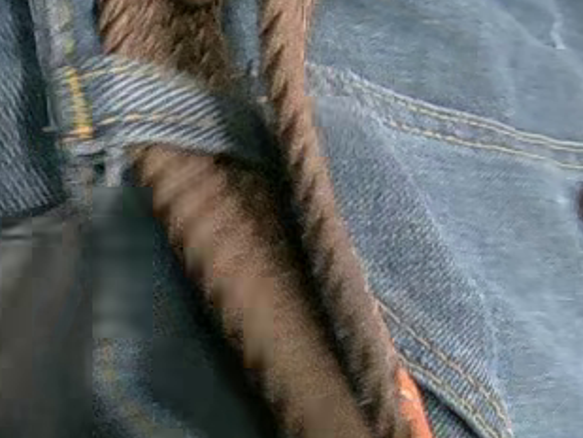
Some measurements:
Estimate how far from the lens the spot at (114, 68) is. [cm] 10.5 cm
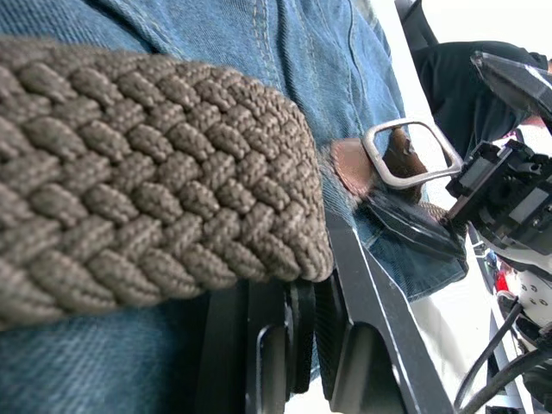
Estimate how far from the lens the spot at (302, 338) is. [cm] 6.6 cm
